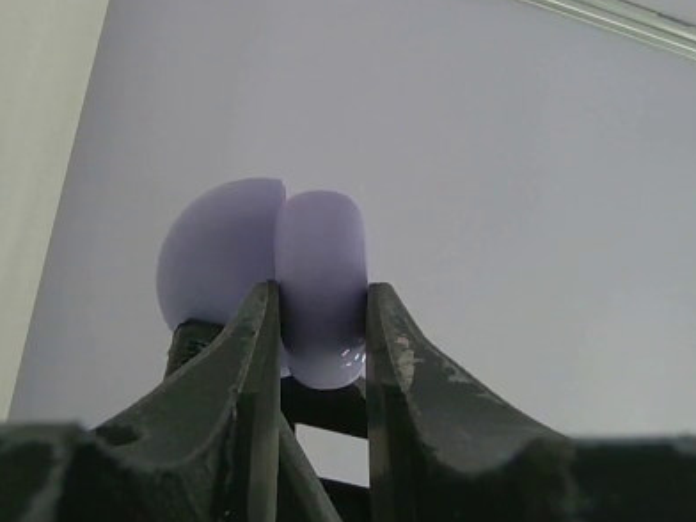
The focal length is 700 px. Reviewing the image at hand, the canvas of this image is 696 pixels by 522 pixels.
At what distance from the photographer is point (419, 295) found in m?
0.796

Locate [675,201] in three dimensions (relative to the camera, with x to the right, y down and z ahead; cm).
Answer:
(42.3, -7.8, 89.6)

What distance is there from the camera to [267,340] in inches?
4.43

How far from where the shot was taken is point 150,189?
28.05 inches

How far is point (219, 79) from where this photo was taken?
0.731 m

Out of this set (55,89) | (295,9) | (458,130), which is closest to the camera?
(55,89)

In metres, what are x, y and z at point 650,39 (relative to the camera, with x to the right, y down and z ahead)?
(0.390, -0.285, 0.877)

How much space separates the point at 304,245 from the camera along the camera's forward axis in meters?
0.142

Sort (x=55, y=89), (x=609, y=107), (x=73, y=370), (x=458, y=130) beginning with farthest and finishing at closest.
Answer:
1. (x=609, y=107)
2. (x=458, y=130)
3. (x=73, y=370)
4. (x=55, y=89)

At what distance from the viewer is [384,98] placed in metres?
0.783

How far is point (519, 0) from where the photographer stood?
830mm

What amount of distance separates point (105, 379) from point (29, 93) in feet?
1.253

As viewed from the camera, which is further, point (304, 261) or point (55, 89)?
point (55, 89)

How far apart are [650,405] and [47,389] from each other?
27.75 inches

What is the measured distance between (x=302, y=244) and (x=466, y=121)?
70.5cm

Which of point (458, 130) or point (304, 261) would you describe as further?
point (458, 130)

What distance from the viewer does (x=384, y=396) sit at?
0.295 ft

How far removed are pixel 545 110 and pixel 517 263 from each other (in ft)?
0.627

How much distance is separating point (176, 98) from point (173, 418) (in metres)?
0.684

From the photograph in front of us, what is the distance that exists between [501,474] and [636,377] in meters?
0.918

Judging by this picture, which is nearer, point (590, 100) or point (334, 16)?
point (334, 16)

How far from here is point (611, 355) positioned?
86.7 centimetres

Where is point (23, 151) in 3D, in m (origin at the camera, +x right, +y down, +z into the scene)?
(-0.203, -0.069, 0.425)
